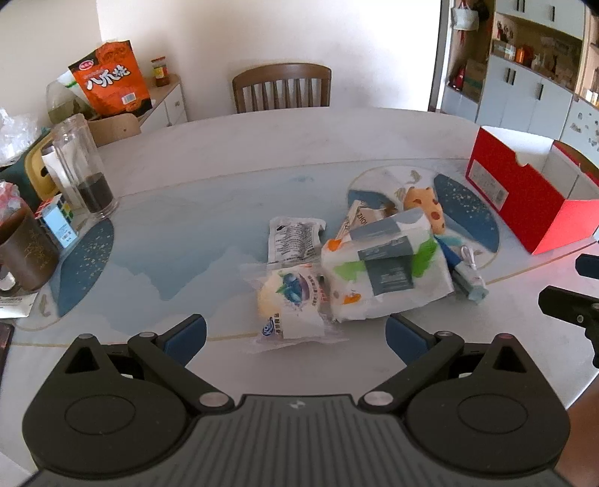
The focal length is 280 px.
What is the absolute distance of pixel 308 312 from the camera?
0.233 meters

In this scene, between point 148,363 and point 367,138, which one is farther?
point 367,138

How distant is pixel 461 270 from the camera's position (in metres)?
0.254

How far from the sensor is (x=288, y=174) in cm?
45.3

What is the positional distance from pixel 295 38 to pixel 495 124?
2.111 metres

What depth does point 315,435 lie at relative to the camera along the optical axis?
48 mm

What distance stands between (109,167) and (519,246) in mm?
822

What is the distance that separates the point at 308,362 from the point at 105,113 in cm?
84.8

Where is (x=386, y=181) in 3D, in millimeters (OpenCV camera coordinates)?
(148, -112, 435)

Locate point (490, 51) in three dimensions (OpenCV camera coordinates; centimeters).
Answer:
(180.1, -183.6, 162.1)

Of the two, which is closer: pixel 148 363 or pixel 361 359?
pixel 148 363

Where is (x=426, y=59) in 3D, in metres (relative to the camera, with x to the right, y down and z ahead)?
(0.686, -1.009, 1.112)

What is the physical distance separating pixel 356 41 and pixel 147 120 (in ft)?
3.312

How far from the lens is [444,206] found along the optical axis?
391 mm

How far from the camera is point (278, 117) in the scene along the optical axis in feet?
2.080

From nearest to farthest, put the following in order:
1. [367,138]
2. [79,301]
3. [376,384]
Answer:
[376,384] → [79,301] → [367,138]

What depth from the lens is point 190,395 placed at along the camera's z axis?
0.197ft

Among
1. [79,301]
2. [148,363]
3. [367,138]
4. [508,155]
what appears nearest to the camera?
[148,363]

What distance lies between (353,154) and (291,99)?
2.945ft

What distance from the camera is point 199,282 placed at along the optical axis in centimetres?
30.5

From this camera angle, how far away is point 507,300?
0.270 m

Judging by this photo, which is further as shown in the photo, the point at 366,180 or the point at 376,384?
the point at 366,180

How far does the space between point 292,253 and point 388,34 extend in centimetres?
134.6
